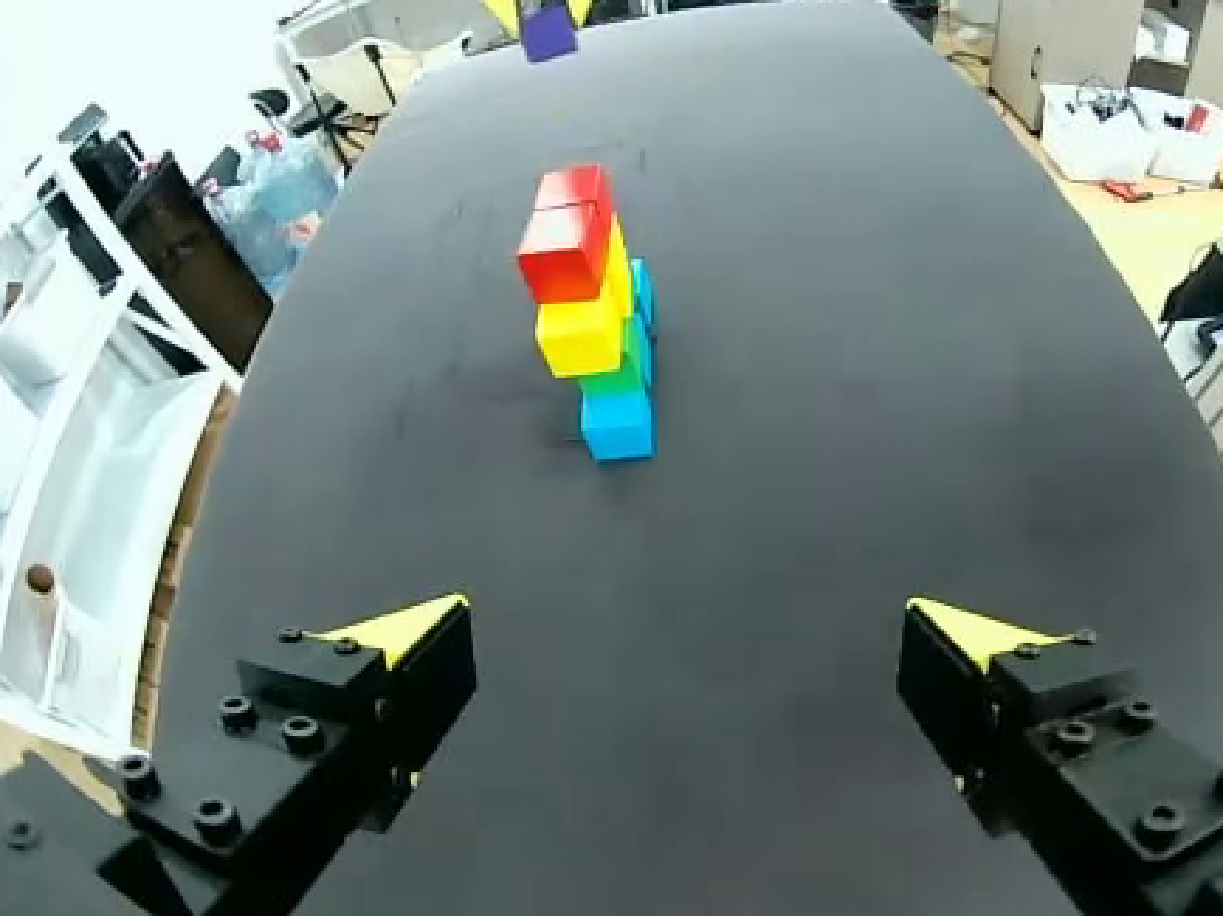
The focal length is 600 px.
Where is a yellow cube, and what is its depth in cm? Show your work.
Pixel: (579, 333)
Edges: (542, 349), (620, 324)
Span in pixels = sqrt((620 - 542)^2 + (349 - 324)^2) = 82 px
Physical span ≈ 3.6 cm
Depth = focal length * physical span / span in pixels = 600 * 3.6 / 82 = 26.3 cm
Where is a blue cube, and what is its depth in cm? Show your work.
Pixel: (615, 418)
Edges: (581, 426), (652, 426)
Span in pixels = 652 - 581 = 71 px
Physical span ≈ 3.4 cm
Depth = focal length * physical span / span in pixels = 600 * 3.4 / 71 = 28.7 cm
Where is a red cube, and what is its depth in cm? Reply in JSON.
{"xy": [565, 238], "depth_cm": 23.8}
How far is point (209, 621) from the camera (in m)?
0.28
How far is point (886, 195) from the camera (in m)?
0.41
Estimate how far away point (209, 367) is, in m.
1.33
